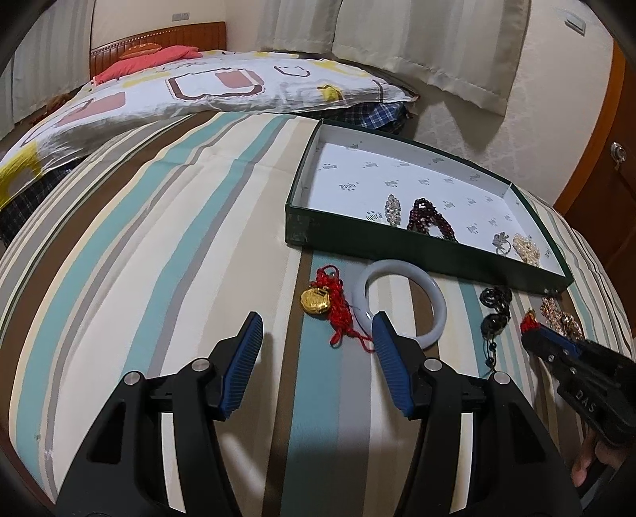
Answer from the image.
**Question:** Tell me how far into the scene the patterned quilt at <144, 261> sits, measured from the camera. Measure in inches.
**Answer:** 5.8 in

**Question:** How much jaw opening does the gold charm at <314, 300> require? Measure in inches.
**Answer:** 0.7 in

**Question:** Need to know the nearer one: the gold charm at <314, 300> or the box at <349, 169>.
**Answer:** the gold charm

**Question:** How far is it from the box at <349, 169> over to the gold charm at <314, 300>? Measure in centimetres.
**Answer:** 18.6 cm

